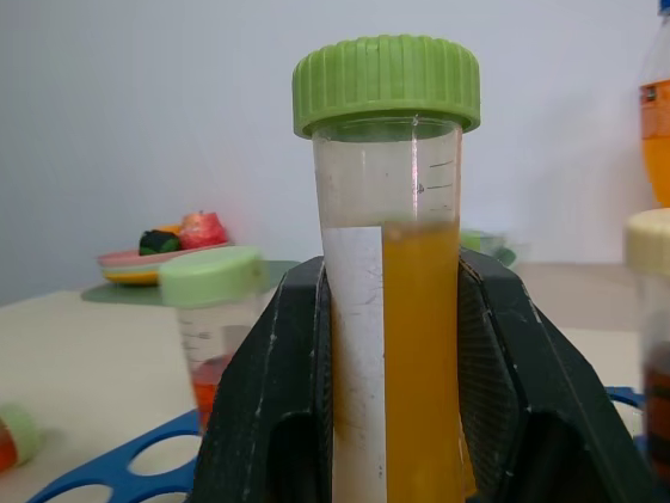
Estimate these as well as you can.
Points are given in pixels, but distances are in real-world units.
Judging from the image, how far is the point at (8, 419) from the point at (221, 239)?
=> 0.499 m
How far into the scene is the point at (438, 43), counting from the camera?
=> 0.070 m
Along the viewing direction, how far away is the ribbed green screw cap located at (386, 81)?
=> 0.068 m
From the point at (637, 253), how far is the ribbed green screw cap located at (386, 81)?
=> 0.099 m
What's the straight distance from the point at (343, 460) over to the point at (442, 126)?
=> 0.058 m
